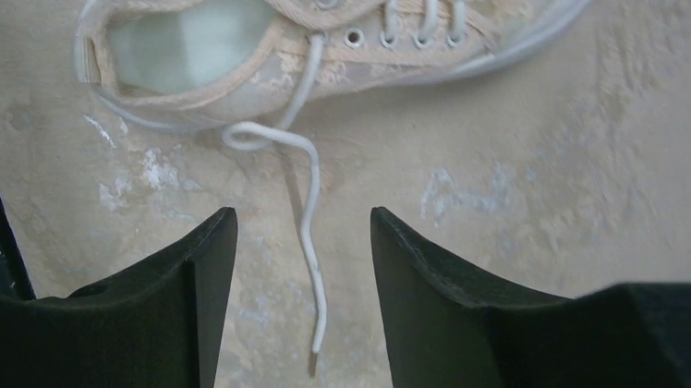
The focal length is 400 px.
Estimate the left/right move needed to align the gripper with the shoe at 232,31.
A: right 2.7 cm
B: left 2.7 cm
B
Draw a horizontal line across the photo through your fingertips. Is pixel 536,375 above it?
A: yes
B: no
B
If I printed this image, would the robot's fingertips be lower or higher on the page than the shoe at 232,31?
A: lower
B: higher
A
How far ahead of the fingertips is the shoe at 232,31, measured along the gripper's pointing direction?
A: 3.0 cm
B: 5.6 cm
B
